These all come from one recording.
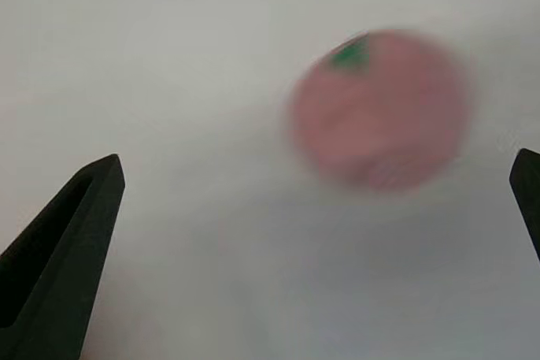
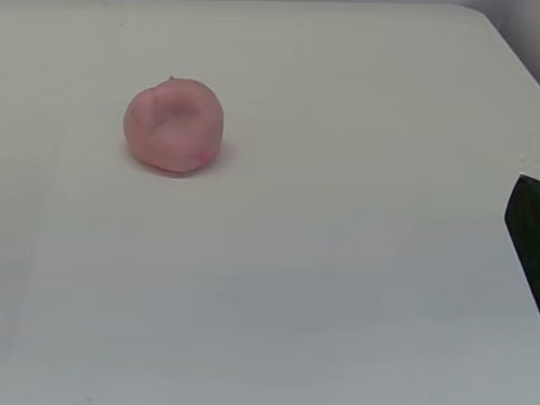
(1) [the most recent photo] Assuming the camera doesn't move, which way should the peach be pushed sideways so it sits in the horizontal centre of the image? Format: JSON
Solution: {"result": "right"}
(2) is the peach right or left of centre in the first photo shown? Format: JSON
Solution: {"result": "right"}
